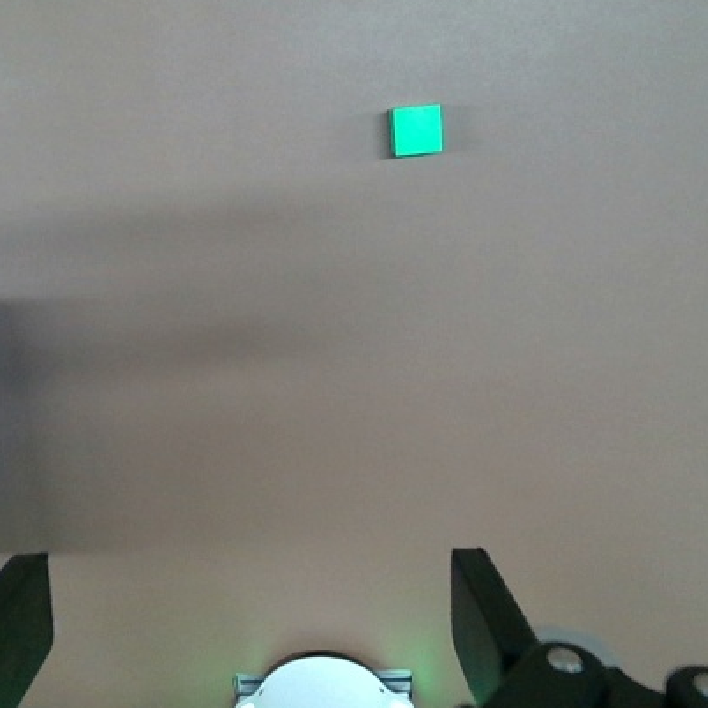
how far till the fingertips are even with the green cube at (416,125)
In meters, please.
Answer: 0.368 meters
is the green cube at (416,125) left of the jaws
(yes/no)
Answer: no
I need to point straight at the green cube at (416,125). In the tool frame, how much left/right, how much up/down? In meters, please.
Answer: 0.104 meters right and 0.160 meters up
